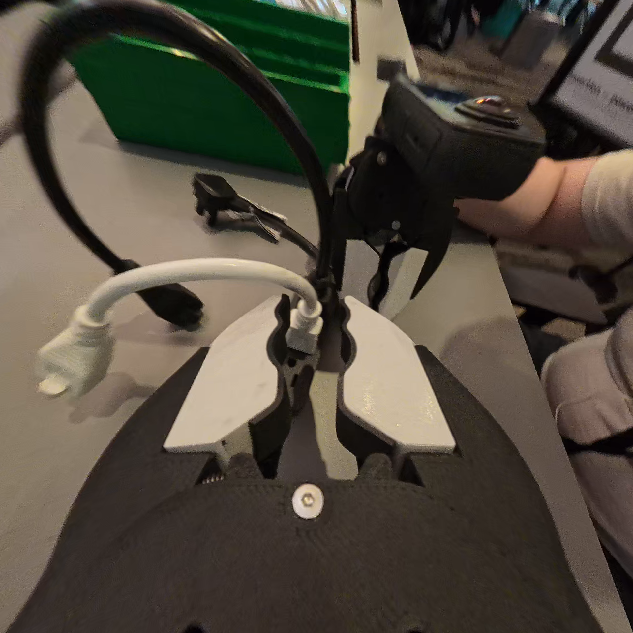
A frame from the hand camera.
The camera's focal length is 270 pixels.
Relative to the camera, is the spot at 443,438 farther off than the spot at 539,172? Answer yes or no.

No.

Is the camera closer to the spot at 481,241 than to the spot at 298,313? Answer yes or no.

No.

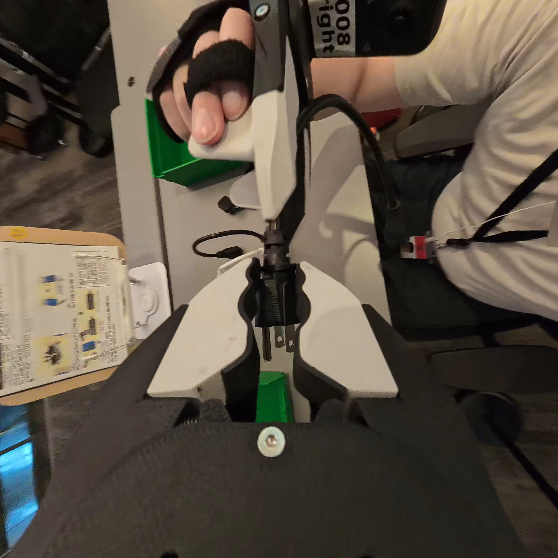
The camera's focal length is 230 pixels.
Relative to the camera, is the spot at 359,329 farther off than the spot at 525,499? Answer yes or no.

No.

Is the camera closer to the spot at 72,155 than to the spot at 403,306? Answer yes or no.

No.

